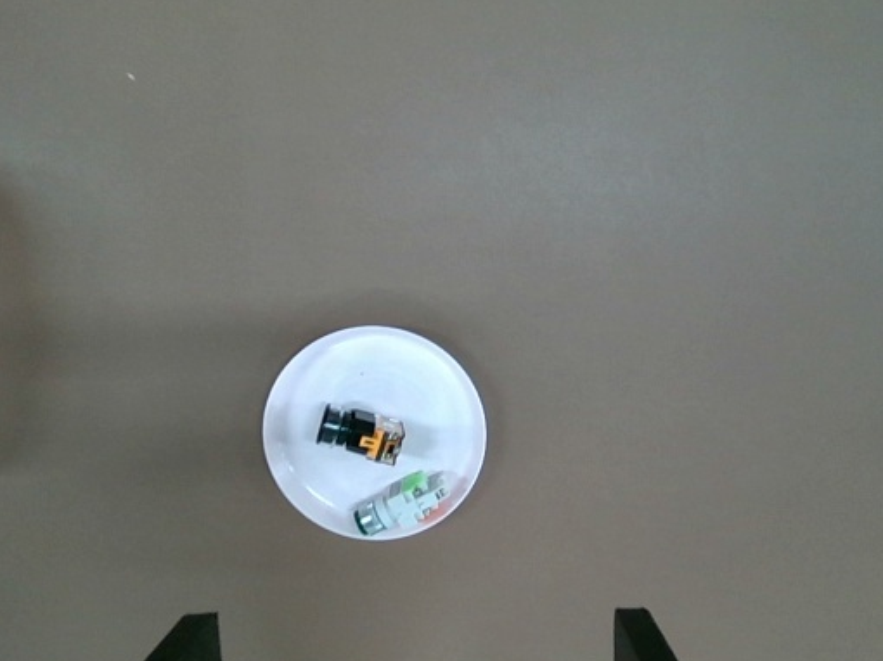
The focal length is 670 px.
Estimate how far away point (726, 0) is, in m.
0.509
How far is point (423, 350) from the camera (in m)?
0.552
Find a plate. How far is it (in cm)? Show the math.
Location: (378, 369)
Edge pixels: (264, 432), (485, 432)
Span in the image = 485 - 264 = 221 px
Physical span ≈ 18.5 cm
Depth = focal length × physical span / span in the image = 670 × 18.5 / 221 = 56.1 cm
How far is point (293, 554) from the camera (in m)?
0.595
